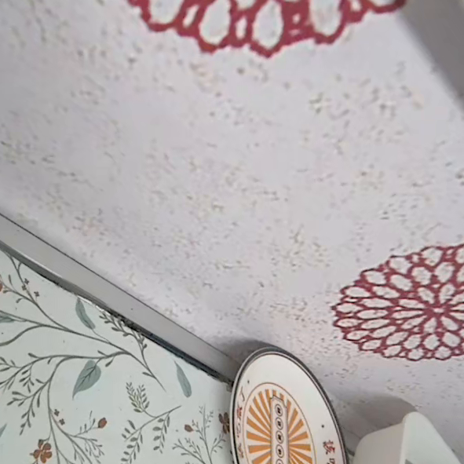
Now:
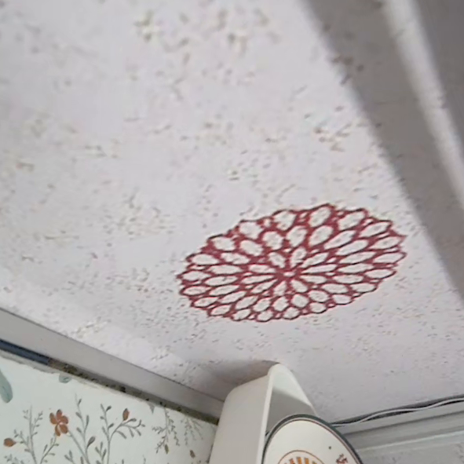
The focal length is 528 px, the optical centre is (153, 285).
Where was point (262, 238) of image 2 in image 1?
[411, 273]
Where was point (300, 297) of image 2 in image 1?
[451, 335]
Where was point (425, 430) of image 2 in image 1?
out of view
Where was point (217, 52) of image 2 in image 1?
[371, 117]
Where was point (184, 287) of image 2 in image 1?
[338, 319]
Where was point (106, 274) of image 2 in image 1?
[270, 301]
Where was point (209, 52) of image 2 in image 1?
[364, 118]
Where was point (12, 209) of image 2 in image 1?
[203, 241]
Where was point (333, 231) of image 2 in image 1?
out of view
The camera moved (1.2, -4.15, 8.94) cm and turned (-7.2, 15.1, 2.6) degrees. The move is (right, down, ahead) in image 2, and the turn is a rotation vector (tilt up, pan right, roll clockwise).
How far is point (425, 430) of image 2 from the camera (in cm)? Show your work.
In image 1: out of view, so can't triangulate
Depth by eye ≈ 74.2 cm
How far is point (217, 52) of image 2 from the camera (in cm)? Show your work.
In image 1: (371, 117)
Lens distortion: small, but non-square pixels can throw off triangulation
Depth by eye ≈ 23.3 cm
